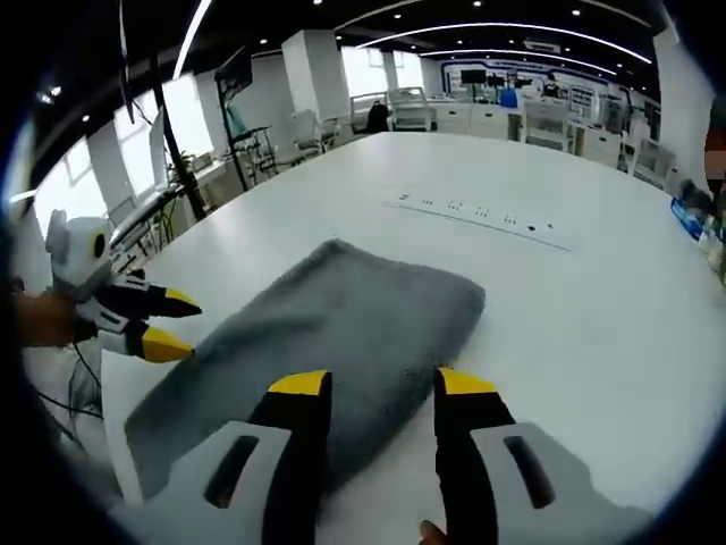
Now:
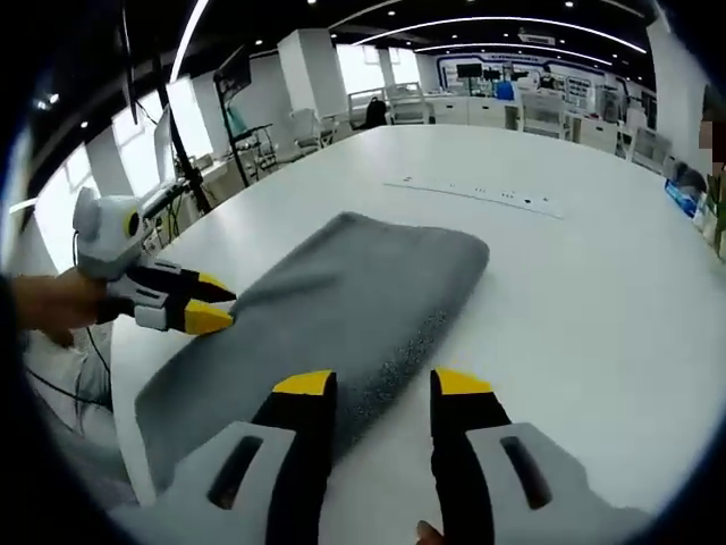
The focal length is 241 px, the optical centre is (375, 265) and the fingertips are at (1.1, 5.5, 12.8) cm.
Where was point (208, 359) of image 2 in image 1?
[196, 384]
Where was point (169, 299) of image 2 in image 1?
[129, 324]
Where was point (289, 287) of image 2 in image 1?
[271, 324]
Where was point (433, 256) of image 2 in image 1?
[426, 302]
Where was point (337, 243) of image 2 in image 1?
[325, 277]
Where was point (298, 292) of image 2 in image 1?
[282, 329]
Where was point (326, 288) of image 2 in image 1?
[311, 330]
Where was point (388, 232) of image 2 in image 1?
[379, 269]
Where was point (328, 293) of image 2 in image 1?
[314, 335]
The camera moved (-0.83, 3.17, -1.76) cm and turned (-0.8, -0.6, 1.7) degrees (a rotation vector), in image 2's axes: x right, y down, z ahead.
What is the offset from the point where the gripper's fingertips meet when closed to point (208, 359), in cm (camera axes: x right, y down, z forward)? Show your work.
Same point in image 1: (196, 384)
Lens distortion: too large to triangulate
Estimated depth ≈ 15.4 cm
Right of the camera ≈ -14.0 cm
Down from the camera ≈ 7.9 cm
Offset = (right, down, depth) − fingertips = (-14.0, 7.9, 15.4) − (1.1, 5.5, 12.8) = (-15.1, 2.4, 2.6) cm
Between the fingers? no
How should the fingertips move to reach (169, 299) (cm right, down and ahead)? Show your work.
Same point in image 1: (129, 324)
Lens distortion: too large to triangulate
Estimated depth ≈ 15.1 cm
Right of the camera ≈ -17.9 cm
Down from the camera ≈ 3.0 cm
Offset = (right, down, depth) − fingertips = (-17.9, 3.0, 15.1) − (1.1, 5.5, 12.8) = (-19.0, -2.5, 2.3) cm
Between the fingers? no
